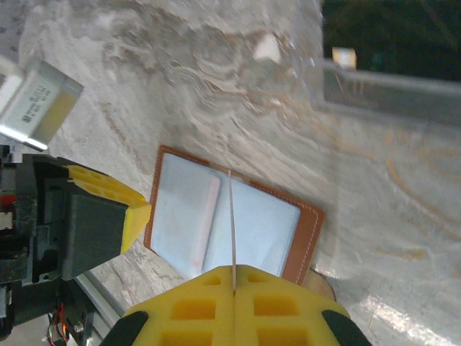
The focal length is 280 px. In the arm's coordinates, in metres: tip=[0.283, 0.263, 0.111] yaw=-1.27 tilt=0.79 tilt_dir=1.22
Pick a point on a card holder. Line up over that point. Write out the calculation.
Card holder: pixel (277, 225)
Where the gripper would land: (334, 230)
Offset right in the picture ≈ -0.033 m
Offset up in the picture ≈ 0.002 m
Picture right, in the arm's axes = (cos(yaw), sin(yaw)) = (cos(-1.27), sin(-1.27)) = (0.296, -0.955)
Picture up, in the arm's axes = (-sin(yaw), cos(yaw)) = (0.955, 0.296)
Move = offset right · picture right + offset up · picture up = -0.033 · (0.296, -0.955) + 0.002 · (0.955, 0.296) = (-0.008, 0.032) m
New position = tip + move = (0.283, 0.263) + (-0.008, 0.032) = (0.275, 0.295) m
Length of the move = √((-0.008)² + 0.032²) = 0.033 m
Lined up already (within 0.02 m)? 0.033 ≥ 0.02, so no
